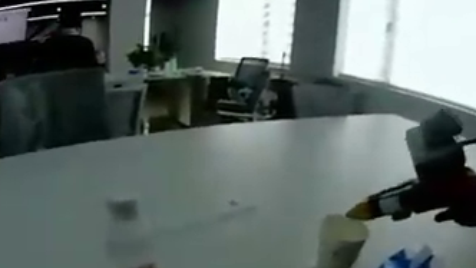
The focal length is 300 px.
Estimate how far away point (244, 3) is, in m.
3.876
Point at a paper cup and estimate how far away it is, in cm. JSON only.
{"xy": [341, 238], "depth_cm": 40.4}
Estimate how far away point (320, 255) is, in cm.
43.0
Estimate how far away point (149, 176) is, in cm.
69.5
